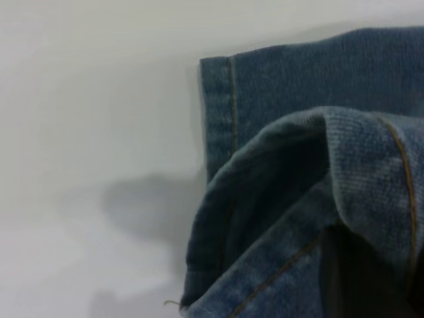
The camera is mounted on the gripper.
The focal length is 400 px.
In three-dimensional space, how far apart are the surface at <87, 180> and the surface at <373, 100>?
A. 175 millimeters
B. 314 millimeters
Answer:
A.
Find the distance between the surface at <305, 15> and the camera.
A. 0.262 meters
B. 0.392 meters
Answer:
A.
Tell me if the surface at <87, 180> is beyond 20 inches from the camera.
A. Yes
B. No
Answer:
B.
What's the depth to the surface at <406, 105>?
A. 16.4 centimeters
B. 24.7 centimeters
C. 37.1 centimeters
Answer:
B.
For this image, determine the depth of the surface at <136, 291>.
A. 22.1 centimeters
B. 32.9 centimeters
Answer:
A.
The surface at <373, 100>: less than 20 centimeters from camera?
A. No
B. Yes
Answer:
A.
